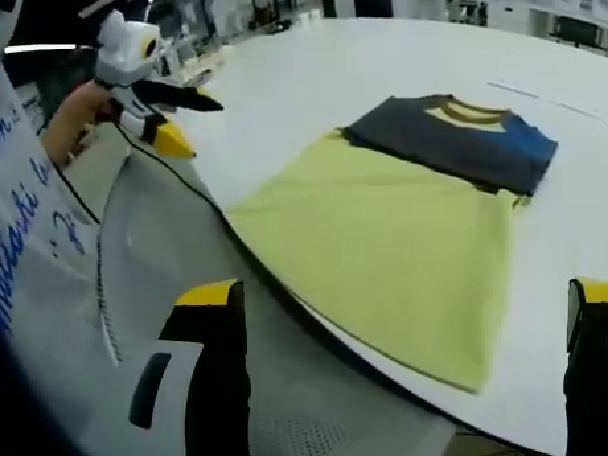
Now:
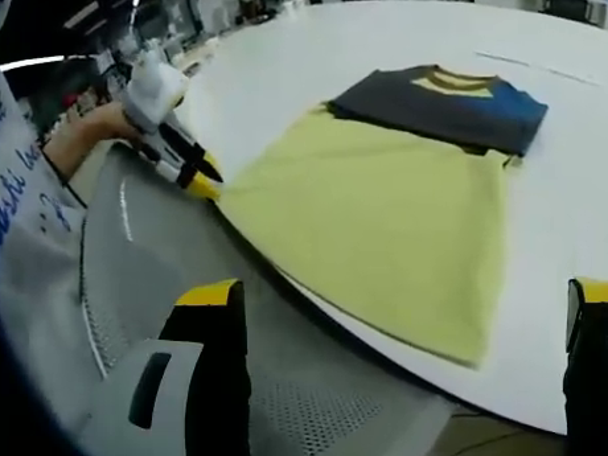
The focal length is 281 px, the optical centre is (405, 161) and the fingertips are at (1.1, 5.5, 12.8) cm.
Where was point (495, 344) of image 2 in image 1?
[496, 370]
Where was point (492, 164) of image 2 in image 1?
[502, 204]
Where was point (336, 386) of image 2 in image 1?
[338, 401]
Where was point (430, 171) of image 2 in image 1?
[441, 206]
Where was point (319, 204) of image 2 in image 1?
[332, 231]
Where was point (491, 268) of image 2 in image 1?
[495, 303]
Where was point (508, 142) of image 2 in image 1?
[518, 180]
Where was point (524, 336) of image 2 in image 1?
[524, 362]
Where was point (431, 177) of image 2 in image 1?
[442, 213]
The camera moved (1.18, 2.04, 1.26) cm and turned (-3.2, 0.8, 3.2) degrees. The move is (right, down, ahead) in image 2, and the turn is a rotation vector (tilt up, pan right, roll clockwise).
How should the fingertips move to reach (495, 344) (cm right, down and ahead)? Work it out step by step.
Same point in image 1: (496, 370)
Lens distortion: too large to triangulate
Depth ~ 17.5 cm
Right of the camera ~ 6.9 cm
Down from the camera ~ 14.1 cm
From the fingertips = (right, down, depth) - fingertips = (6.9, 14.1, 17.5) - (1.1, 5.5, 12.8) = (5.8, 8.6, 4.7) cm
Between the fingers? no
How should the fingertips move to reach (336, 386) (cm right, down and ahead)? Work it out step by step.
Same point in image 1: (338, 401)
Lens distortion: too large to triangulate
Depth ~ 16.5 cm
Right of the camera ~ -5.5 cm
Down from the camera ~ 17.9 cm
From the fingertips = (right, down, depth) - fingertips = (-5.5, 17.9, 16.5) - (1.1, 5.5, 12.8) = (-6.6, 12.4, 3.7) cm
Between the fingers? no
